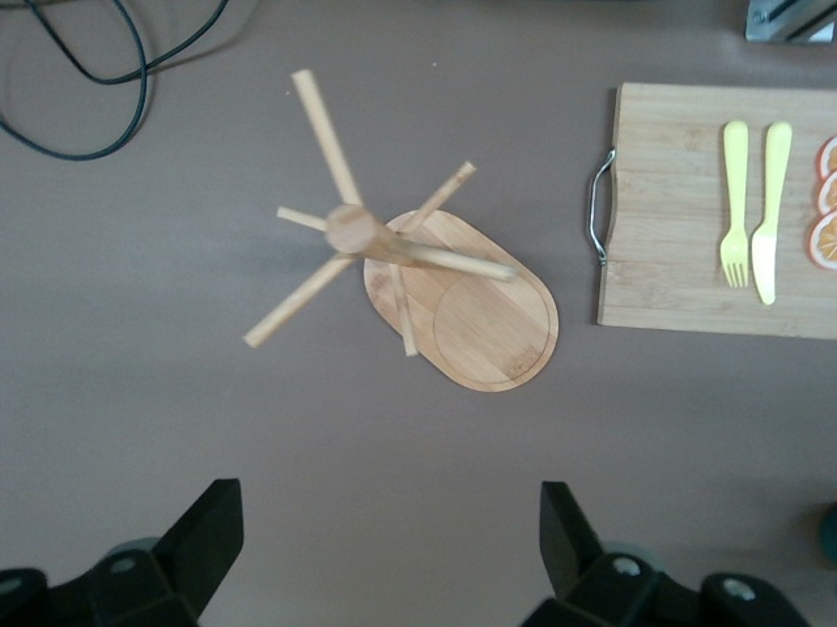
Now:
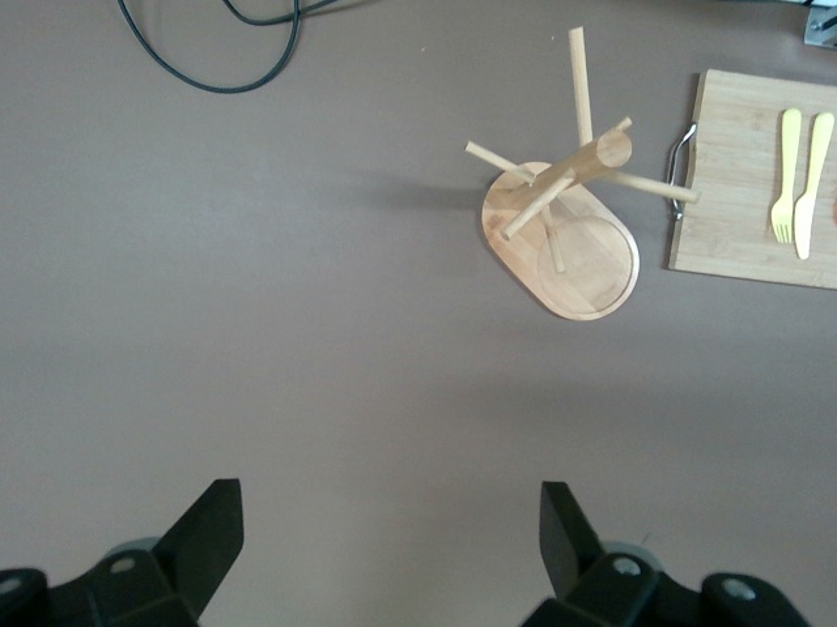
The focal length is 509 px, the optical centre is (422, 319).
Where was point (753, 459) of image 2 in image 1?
[728, 552]
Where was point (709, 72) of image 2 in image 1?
[625, 86]
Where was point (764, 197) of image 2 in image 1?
[710, 232]
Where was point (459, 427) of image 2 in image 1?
[360, 517]
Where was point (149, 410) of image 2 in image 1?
[27, 503]
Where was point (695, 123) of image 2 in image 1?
[613, 148]
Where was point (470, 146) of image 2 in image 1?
[281, 212]
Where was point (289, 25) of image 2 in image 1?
[139, 82]
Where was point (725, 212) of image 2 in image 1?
[660, 253]
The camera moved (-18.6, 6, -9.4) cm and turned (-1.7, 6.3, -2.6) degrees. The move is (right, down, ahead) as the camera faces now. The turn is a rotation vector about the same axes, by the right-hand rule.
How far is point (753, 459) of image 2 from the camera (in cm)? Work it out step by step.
In image 1: (728, 552)
Lens distortion: small
Corrected for the turn = (728, 552) rotated by (1.7, -6.3, 2.6) degrees = (643, 533)
Shift in x = 643 − 753 = -110 px
Pixels from centre = 643 − 422 = 221 px
Depth = (focal length × move right − pixels from centre × move ahead) / shift = (509 × (-18.6) − 221 × (-9.4)) / (-110) = (-9467.4 − (-2077.4)) / (-110) = -7390 / (-110) = 67.2 cm
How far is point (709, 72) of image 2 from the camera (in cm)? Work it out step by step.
In image 1: (625, 86)
Lens distortion: small
Corrected for the turn = (625, 86) rotated by (1.7, -6.3, 2.6) degrees = (575, 85)
Shift in x = 575 − 709 = -134 px
Pixels from centre = 575 − 422 = 153 px
Depth = (focal length × move right − pixels from centre × move ahead) / shift = (509 × (-18.6) − 153 × (-9.4)) / (-134) = (-9467.4 − (-1438.2)) / (-134) = -8029.2 / (-134) = 59.9 cm
